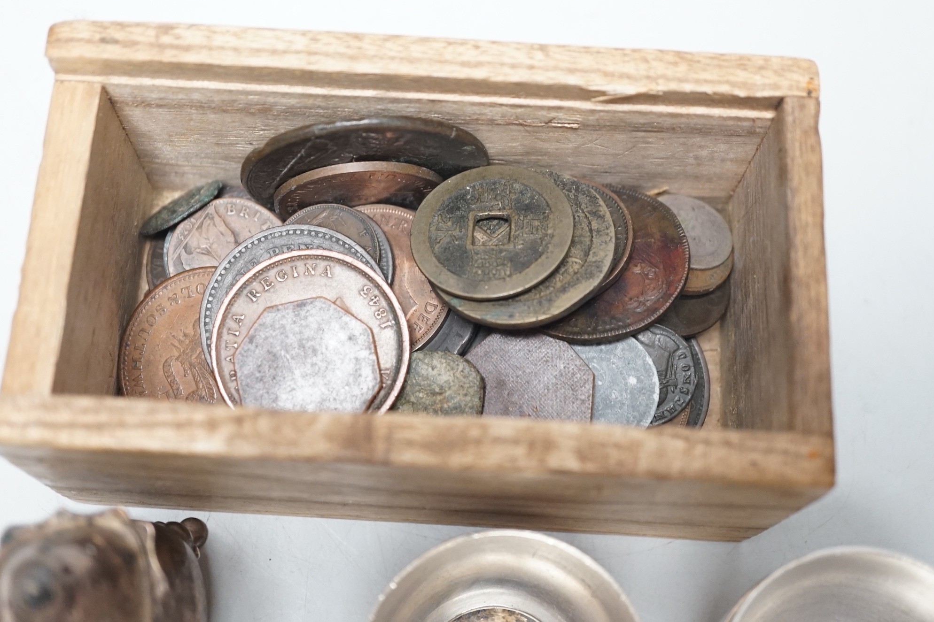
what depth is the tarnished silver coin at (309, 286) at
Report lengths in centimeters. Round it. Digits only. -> 23
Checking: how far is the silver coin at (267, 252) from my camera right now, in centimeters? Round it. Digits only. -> 23
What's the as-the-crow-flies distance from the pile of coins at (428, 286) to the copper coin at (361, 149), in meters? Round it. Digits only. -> 0.03
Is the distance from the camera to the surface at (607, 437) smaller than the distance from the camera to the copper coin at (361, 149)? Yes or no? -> Yes
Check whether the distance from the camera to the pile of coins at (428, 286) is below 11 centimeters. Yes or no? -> No
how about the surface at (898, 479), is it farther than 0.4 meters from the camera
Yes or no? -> No
